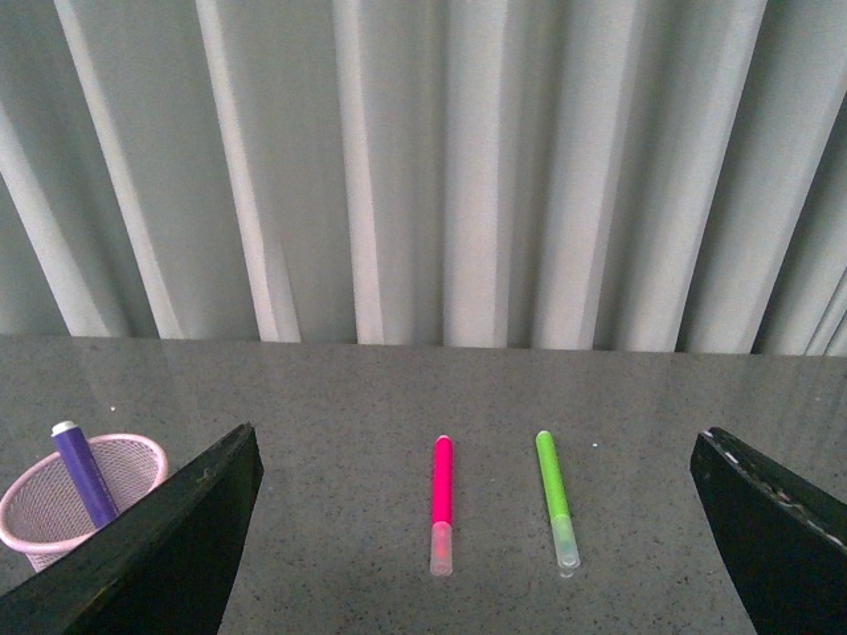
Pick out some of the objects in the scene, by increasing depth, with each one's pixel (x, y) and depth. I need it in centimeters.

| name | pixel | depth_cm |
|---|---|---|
| pink mesh basket | [43, 516] | 33.0 |
| purple marker | [69, 439] | 33.9 |
| pink marker | [441, 564] | 36.9 |
| green marker | [567, 553] | 37.6 |
| grey curtain | [629, 175] | 57.3 |

